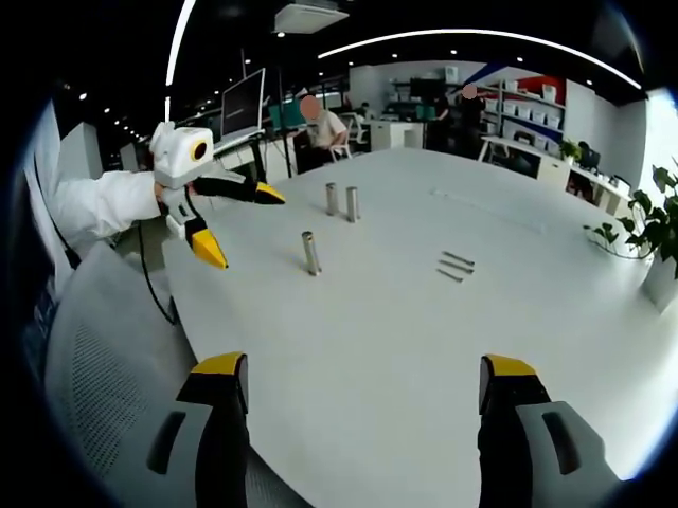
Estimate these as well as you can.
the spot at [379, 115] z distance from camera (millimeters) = 4791
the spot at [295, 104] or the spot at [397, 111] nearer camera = spot at [295, 104]
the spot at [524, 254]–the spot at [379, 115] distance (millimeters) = 5747
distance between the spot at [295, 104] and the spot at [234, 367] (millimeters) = 2056
